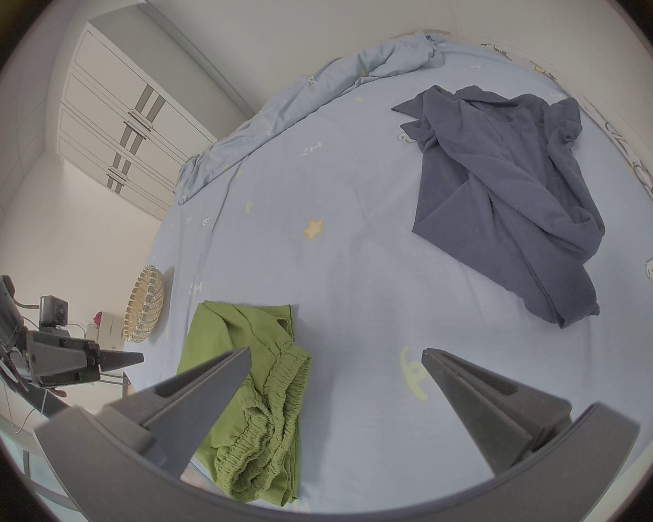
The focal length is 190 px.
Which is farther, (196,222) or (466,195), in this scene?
(196,222)

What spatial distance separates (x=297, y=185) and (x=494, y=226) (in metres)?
0.334

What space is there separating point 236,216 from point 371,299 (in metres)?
0.391

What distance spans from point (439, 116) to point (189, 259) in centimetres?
67.8

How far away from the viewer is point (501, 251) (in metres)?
0.135

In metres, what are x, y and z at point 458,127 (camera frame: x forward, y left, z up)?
(0.190, -0.180, 0.184)

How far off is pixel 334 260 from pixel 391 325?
10.9 centimetres

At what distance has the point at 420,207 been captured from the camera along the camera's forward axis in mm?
212

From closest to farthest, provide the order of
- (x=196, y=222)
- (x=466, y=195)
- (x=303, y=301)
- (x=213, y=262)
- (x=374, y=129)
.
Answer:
(x=466, y=195) < (x=303, y=301) < (x=374, y=129) < (x=213, y=262) < (x=196, y=222)

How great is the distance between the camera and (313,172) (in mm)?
353

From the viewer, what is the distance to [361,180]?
11.13 inches

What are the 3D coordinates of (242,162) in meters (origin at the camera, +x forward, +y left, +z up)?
(0.613, 0.313, 0.362)

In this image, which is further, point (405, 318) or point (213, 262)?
point (213, 262)

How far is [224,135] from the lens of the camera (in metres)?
1.100

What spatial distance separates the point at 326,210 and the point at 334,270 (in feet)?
0.345

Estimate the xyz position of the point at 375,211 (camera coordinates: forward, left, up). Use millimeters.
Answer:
(246, -67, 68)

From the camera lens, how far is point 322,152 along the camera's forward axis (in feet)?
1.218

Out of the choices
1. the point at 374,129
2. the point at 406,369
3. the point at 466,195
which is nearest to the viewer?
the point at 406,369

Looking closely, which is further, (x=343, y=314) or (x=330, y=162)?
(x=330, y=162)

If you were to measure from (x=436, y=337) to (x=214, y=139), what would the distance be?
1554 millimetres

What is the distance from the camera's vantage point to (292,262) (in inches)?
11.00

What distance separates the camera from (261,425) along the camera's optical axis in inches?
5.67

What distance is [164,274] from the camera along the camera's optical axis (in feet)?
1.921
